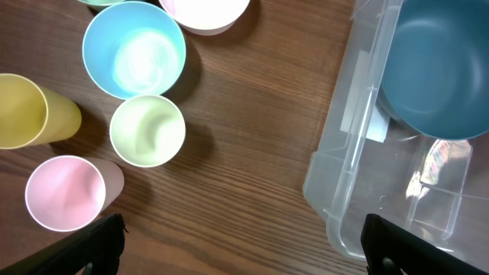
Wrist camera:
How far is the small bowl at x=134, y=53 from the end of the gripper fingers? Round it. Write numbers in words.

thirty-two centimetres

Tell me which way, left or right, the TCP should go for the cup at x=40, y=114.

left

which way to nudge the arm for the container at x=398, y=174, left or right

right

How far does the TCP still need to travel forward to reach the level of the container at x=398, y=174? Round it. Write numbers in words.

twenty-four centimetres

